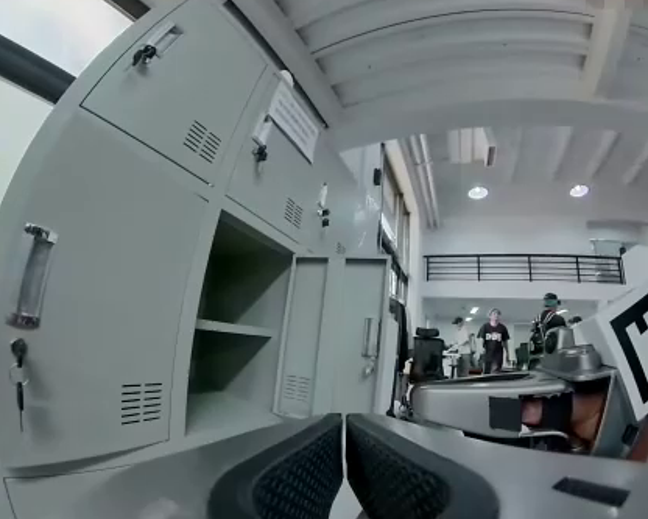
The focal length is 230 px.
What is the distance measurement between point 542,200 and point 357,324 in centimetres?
698.3

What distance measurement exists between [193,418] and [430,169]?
5.877 metres

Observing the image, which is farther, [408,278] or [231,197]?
[408,278]

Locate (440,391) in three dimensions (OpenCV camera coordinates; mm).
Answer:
(75, 84, 126)

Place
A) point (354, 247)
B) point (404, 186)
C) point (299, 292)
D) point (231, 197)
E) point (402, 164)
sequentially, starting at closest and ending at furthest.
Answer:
point (231, 197)
point (299, 292)
point (354, 247)
point (402, 164)
point (404, 186)

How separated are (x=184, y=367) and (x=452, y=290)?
627.2 centimetres

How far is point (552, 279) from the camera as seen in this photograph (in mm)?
4325

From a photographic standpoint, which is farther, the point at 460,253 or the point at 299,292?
the point at 460,253

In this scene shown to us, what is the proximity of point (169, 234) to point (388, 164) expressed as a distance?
5.157 metres

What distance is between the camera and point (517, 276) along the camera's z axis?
15.706 ft

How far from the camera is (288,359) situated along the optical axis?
1.802 feet

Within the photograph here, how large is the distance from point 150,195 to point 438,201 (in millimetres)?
6877

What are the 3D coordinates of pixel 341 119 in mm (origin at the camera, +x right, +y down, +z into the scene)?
(130, -1114, 1776)

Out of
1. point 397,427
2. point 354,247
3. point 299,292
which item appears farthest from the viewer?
point 354,247

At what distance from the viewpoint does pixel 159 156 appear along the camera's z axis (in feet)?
1.089

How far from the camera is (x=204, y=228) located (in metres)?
0.403

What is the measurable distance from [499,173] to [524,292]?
9.460 ft

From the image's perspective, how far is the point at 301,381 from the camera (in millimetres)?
518

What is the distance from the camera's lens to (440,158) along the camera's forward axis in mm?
4783

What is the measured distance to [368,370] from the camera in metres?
0.482

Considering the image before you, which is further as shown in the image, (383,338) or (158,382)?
(383,338)

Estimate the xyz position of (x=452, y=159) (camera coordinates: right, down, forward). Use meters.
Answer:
(2.773, -2.286, 4.727)

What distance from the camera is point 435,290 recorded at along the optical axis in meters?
5.701
